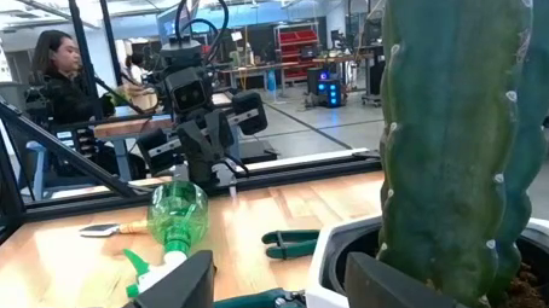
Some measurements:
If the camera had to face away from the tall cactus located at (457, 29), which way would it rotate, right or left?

left

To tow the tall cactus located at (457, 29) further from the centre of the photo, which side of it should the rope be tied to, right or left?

right

